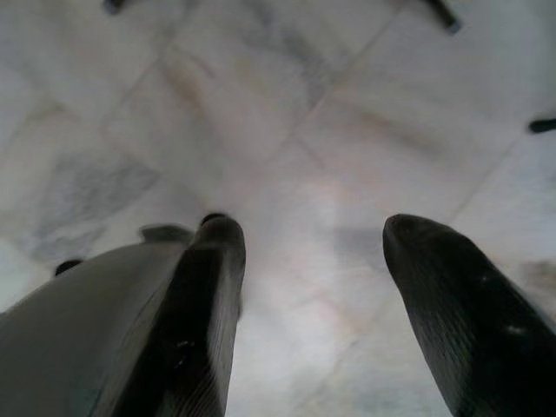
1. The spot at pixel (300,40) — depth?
63.6 cm
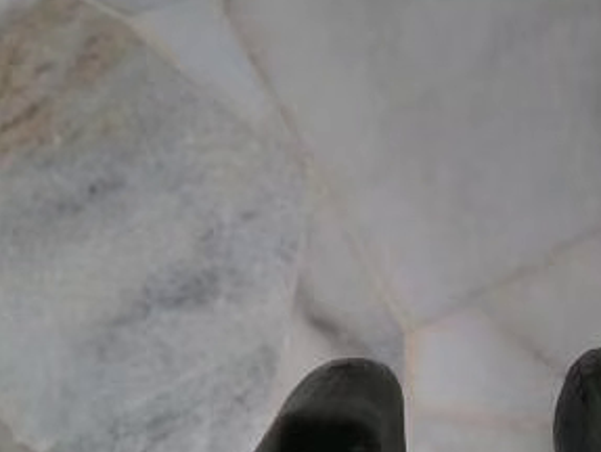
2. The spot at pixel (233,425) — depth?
68.6 cm
